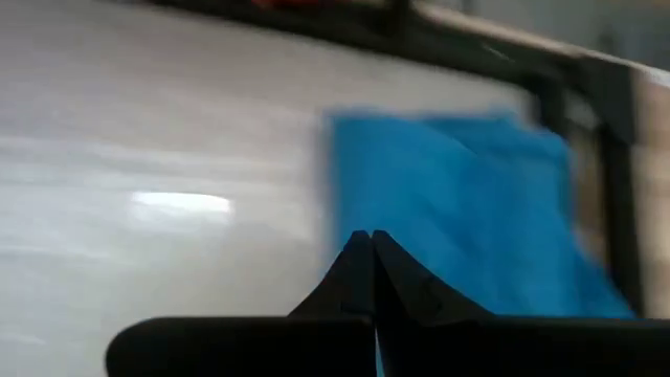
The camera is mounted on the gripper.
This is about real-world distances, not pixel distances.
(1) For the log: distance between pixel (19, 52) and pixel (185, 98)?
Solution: roughly 7.6 cm
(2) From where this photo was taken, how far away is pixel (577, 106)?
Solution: Roughly 22.7 cm.
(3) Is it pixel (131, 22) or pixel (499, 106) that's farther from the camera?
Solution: pixel (499, 106)
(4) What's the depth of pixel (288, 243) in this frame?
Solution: Approximately 17.5 cm.
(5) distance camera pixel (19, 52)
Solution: 16.0 cm or so.
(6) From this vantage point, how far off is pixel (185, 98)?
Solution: 17.5 cm from the camera.
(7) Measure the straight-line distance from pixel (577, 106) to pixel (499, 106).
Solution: Just about 5.3 cm.
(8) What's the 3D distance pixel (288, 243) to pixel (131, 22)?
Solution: 14.1 cm
